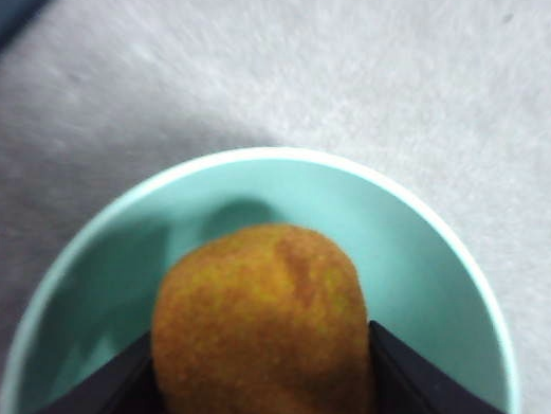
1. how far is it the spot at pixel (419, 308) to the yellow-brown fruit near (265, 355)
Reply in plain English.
The distance from the spot at pixel (419, 308) to the yellow-brown fruit near (265, 355) is 60 millimeters.
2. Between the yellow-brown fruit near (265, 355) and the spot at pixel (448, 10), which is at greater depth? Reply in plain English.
Comparing how far the yellow-brown fruit near (265, 355) and the spot at pixel (448, 10) are from the camera, the farther is the spot at pixel (448, 10).
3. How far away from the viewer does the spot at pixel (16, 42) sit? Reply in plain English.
The scene depth at the spot at pixel (16, 42) is 173 millimeters.
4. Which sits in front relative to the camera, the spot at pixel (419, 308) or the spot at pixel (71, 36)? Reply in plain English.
Between the spot at pixel (71, 36) and the spot at pixel (419, 308), the nearer to the camera turns out to be the spot at pixel (419, 308).
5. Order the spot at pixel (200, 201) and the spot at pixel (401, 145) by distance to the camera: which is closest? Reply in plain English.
The nearer to the camera, of the spot at pixel (200, 201) and the spot at pixel (401, 145), is the spot at pixel (200, 201).
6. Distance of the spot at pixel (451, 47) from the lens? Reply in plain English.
The distance from the camera to the spot at pixel (451, 47) is 206 millimeters.
